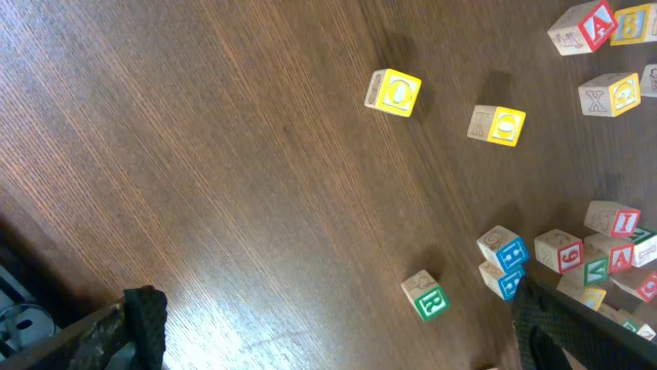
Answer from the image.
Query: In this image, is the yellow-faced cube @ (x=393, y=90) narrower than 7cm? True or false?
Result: True.
